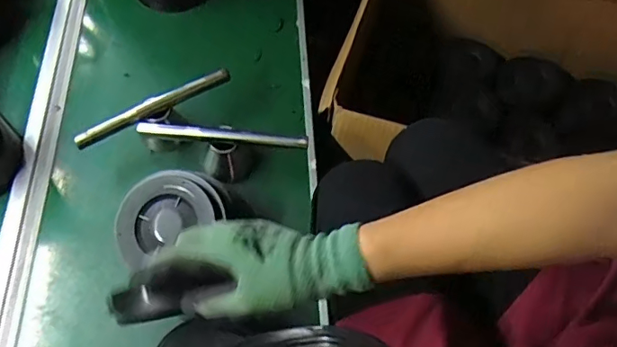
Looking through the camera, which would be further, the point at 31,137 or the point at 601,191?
the point at 31,137

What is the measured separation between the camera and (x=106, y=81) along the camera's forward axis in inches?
28.70

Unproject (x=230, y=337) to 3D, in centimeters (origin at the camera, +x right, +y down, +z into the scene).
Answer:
(-7.4, 15.6, 48.6)

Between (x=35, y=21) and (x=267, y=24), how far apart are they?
42.8 centimetres

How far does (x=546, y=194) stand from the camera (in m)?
0.348

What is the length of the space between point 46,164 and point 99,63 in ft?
0.589

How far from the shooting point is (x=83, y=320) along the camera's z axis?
0.555 m

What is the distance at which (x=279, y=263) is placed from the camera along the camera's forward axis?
389 mm

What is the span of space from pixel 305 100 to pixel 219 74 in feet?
0.424

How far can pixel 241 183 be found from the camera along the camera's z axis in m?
0.657

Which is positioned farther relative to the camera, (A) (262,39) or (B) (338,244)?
(A) (262,39)

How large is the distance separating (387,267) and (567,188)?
0.445ft

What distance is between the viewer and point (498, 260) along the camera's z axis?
1.216 ft

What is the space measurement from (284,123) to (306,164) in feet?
0.285

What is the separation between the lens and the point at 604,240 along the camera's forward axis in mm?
346

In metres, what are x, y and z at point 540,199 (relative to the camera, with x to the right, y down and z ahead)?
(0.158, 0.017, 0.349)

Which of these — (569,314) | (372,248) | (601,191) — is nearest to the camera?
(601,191)

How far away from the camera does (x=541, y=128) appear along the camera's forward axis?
1.041 metres

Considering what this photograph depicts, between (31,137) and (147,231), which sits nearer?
(147,231)

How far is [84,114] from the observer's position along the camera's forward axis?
69.9 cm

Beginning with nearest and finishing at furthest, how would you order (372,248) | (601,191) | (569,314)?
(601,191) → (372,248) → (569,314)

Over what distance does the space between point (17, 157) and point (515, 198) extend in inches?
22.87

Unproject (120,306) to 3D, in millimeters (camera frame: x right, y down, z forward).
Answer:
(-166, 117, 453)
